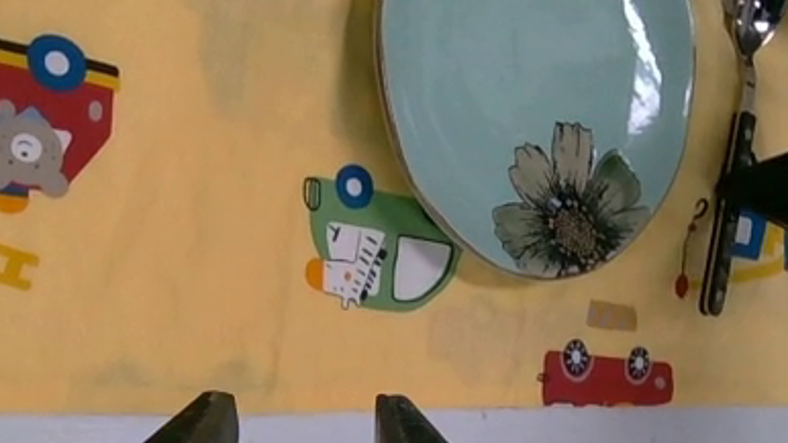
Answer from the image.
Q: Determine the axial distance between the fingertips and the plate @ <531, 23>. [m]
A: 0.257m
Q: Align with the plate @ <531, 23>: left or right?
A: Right
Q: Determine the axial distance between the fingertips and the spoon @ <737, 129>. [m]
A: 0.289m
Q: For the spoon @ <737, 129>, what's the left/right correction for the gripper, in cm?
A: Right: 23.9cm
